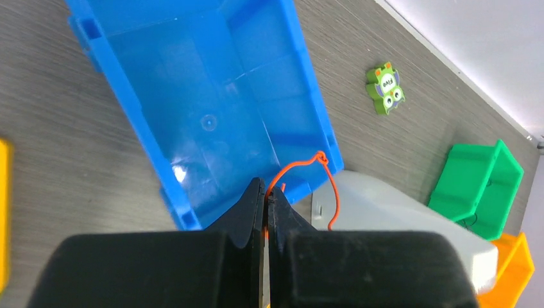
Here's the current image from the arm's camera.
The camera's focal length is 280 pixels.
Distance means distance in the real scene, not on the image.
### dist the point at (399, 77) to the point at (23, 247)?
20.5in

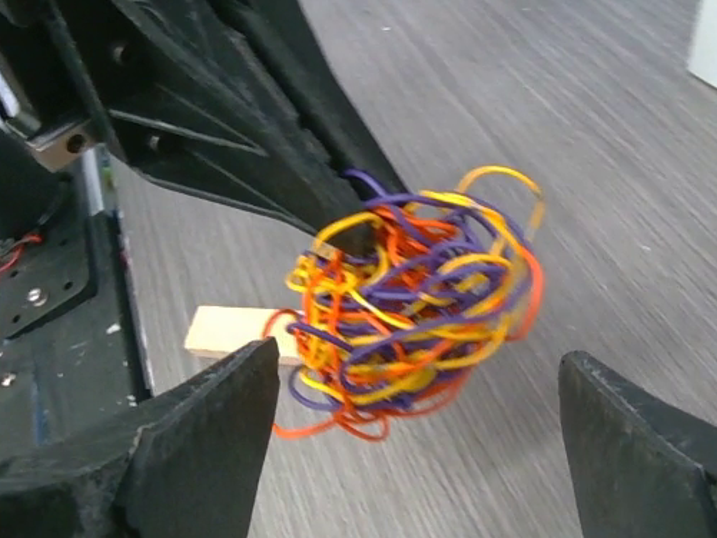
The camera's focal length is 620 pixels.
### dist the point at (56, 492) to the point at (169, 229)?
14.0in

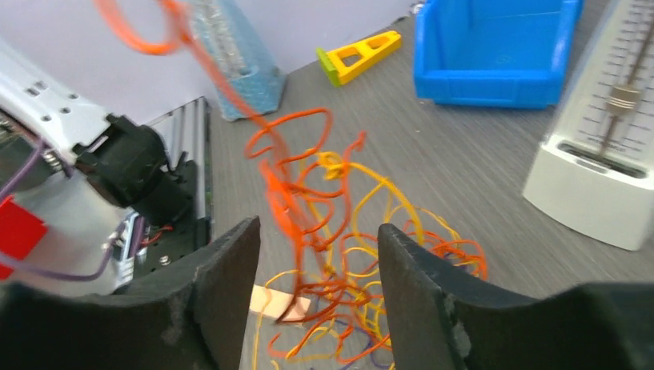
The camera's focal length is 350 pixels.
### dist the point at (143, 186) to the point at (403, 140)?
12.3in

